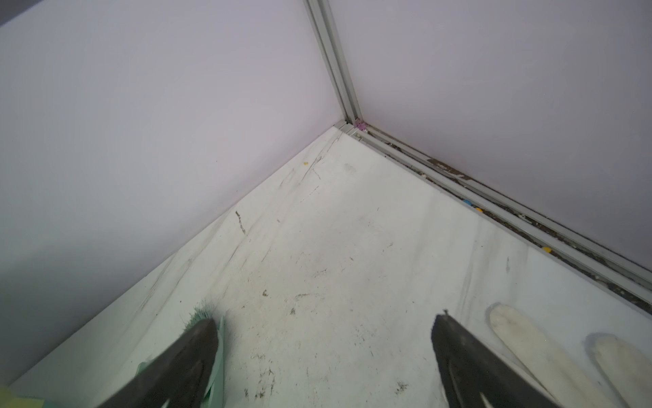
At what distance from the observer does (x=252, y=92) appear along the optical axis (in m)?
0.437

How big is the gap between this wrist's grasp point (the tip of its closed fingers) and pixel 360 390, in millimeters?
192

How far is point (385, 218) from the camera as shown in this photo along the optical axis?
0.332 m

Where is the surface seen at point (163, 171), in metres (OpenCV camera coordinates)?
(-0.294, -0.044, 0.425)

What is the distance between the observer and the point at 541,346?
19.6cm

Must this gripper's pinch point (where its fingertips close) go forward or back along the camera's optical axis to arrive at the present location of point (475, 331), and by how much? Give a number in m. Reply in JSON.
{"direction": "forward", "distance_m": 0.128}

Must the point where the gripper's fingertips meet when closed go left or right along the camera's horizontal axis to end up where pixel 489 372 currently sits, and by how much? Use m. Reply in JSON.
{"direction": "right", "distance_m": 0.049}

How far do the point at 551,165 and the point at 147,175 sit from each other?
59.3 cm

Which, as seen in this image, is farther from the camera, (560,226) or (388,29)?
(388,29)

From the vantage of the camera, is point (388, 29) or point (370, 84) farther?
point (370, 84)

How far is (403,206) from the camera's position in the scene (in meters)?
0.332

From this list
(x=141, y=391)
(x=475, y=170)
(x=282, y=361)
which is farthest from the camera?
(x=475, y=170)

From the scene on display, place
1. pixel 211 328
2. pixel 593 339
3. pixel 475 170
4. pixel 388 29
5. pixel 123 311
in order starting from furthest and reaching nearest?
pixel 123 311, pixel 475 170, pixel 388 29, pixel 593 339, pixel 211 328

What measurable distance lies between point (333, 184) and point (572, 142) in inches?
11.62

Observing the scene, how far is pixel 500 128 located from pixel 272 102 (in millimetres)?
380

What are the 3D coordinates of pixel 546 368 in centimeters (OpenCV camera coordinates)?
(18.4, 13.1, 18.8)

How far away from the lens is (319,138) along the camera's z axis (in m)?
0.512

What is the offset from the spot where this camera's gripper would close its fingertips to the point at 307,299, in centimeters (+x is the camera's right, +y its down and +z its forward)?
(-1.8, 7.7, 21.2)

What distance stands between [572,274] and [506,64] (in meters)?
0.202

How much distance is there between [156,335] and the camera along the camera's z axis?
36.9cm

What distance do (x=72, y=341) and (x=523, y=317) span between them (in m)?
0.718

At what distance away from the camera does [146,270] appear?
49.4cm

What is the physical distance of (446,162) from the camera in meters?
0.391

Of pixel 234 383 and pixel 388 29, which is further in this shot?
pixel 388 29

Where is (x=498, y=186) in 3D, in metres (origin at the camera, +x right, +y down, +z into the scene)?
(0.253, -0.014, 0.328)

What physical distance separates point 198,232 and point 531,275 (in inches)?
22.22

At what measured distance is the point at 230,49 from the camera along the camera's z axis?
0.389m
